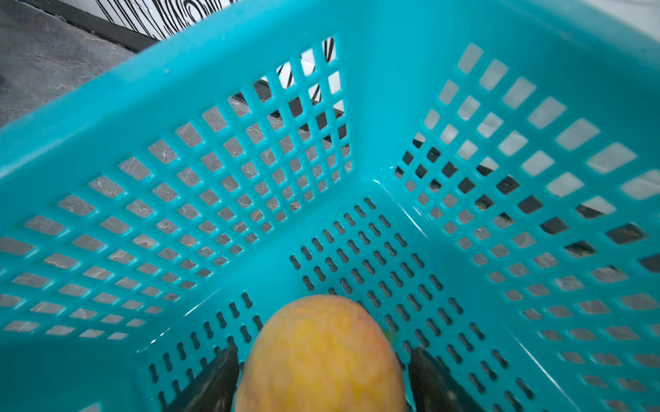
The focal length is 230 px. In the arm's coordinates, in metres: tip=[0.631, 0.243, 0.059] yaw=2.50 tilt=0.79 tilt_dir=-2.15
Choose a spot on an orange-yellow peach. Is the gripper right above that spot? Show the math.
Orange-yellow peach: pixel (321, 357)
Going straight down, the gripper lands at: (324, 336)
Offset right in the picture ≈ 0.000 m
Offset up in the picture ≈ -0.002 m
Picture right, in the arm's axes = (cos(yaw), sin(yaw)) = (cos(2.50), sin(2.50)) = (-0.801, 0.598)
Picture up, in the arm's axes = (-sin(yaw), cos(yaw)) = (-0.598, -0.801)
Move = offset right · picture right + offset up · picture up = 0.000 · (-0.801, 0.598) + (-0.002) · (-0.598, -0.801) = (0.001, 0.002) m
Target = tip + move = (0.631, 0.243) + (0.001, 0.002) = (0.632, 0.245) m
Distance to move = √(0.001² + 0.002²) = 0.002 m
Lined up (within 0.02 m)? 0.002 < 0.02, so yes
